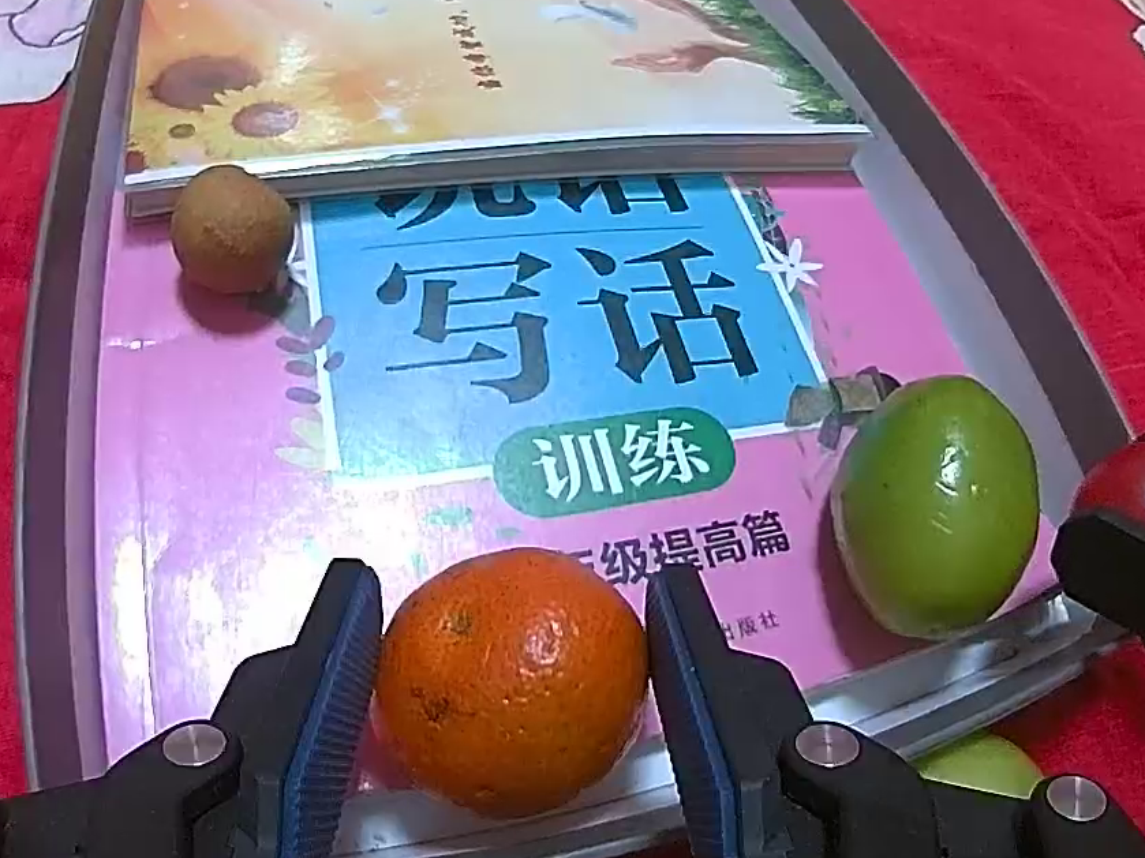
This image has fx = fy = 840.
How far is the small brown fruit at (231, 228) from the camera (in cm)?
17.1
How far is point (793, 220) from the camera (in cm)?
21.8
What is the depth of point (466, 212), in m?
0.20
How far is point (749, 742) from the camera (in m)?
0.08
